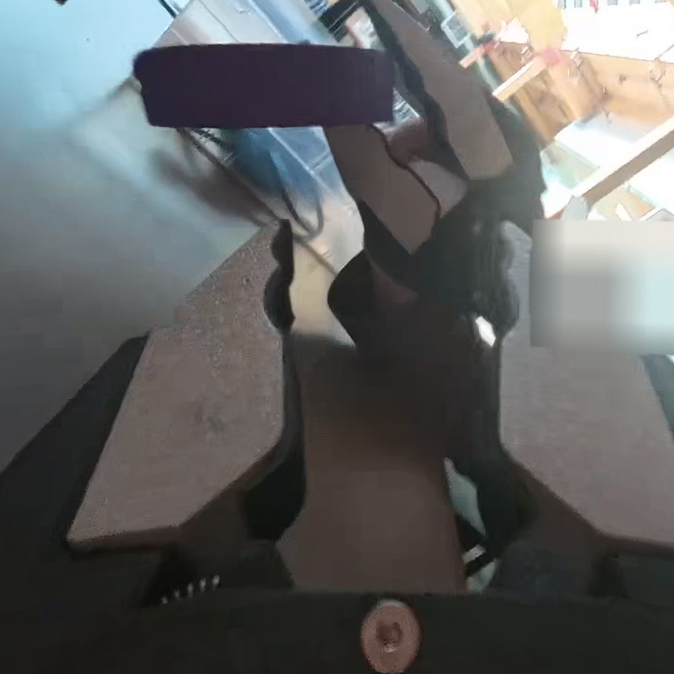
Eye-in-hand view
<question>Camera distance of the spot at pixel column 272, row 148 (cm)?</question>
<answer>Roughly 40 cm from the viewpoint.</answer>
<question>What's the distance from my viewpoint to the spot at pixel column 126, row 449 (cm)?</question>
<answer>About 8 cm from the camera.</answer>
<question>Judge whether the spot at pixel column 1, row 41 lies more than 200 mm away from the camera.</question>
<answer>Yes</answer>
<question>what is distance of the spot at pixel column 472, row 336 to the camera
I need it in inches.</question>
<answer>Around 15 in.</answer>
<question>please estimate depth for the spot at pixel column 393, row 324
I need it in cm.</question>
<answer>40 cm.</answer>
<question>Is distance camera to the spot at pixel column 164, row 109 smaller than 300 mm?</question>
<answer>Yes</answer>
